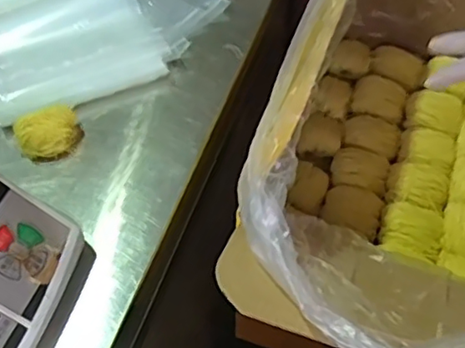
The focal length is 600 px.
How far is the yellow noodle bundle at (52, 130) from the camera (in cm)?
63.7
